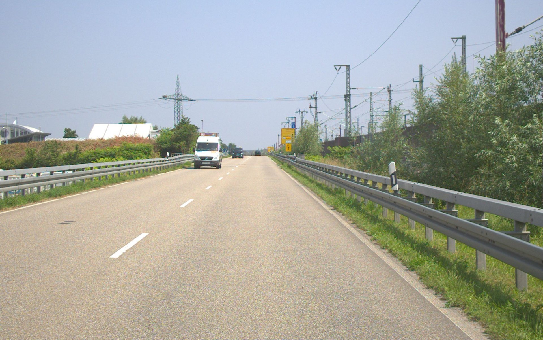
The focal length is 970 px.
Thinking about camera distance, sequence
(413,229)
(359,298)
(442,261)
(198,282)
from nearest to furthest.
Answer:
(359,298), (198,282), (442,261), (413,229)

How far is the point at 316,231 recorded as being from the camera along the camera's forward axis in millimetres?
18283

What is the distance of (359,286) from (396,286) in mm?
413

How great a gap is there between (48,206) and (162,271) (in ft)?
42.6

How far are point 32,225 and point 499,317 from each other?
1184cm

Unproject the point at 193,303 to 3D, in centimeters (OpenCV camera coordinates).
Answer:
(-76, 135, 963)

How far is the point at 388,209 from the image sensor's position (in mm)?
22765

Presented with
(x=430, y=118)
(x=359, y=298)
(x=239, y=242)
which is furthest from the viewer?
(x=430, y=118)

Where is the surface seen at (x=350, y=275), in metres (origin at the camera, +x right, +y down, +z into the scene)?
(0.98, 1.32, 11.85)

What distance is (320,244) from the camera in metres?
15.6

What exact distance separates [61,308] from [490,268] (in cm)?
597

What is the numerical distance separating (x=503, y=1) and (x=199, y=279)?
3064 cm

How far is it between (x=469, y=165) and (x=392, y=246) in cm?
1396

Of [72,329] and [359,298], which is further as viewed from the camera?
[359,298]

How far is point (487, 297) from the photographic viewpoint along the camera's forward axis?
9.55m

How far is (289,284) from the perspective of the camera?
1099cm

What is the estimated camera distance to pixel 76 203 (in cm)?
2588

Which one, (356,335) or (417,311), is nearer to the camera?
(356,335)

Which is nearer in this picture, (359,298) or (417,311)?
(417,311)

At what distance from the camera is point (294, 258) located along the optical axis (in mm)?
13458

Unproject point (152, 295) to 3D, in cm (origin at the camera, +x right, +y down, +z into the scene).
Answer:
(-121, 132, 1001)

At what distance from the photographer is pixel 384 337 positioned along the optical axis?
787 cm

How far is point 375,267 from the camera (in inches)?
498
